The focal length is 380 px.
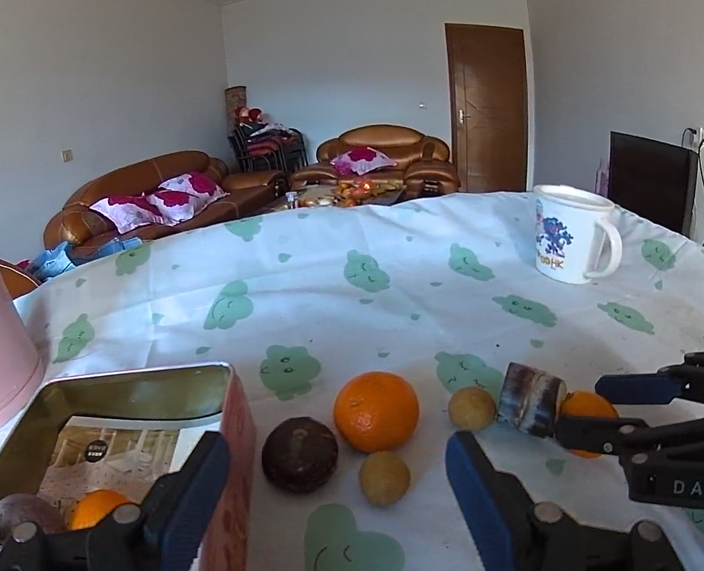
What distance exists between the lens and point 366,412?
0.606ft

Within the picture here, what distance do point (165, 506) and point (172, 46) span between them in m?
4.290

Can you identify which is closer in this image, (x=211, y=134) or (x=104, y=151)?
(x=104, y=151)

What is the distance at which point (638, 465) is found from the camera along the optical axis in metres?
0.098

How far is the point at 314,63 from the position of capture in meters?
3.824

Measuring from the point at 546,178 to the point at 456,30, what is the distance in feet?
6.259

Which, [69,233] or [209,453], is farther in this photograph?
[69,233]

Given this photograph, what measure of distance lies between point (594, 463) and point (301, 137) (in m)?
4.379

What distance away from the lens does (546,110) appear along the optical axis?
3.244 meters

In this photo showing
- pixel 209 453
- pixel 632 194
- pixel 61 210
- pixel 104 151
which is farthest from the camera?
pixel 104 151

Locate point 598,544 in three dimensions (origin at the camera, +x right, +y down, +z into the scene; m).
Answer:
(0.056, 0.054, 0.056)

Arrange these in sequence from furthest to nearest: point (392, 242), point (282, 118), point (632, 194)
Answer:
point (282, 118) > point (632, 194) > point (392, 242)

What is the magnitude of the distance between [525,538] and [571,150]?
356.3 cm

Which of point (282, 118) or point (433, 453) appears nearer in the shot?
point (433, 453)

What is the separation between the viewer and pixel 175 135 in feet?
10.744

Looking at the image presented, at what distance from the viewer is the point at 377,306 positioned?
0.336 meters

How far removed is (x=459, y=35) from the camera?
3432 millimetres

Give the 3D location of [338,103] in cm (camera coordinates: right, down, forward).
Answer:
(-13.9, -208.5, 398.0)

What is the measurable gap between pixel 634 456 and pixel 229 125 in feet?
15.692

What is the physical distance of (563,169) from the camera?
3012mm

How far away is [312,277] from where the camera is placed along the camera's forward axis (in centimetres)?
39.1

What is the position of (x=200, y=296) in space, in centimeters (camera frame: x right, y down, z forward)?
(-15.0, 0.8, 35.9)

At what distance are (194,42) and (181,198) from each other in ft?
7.687
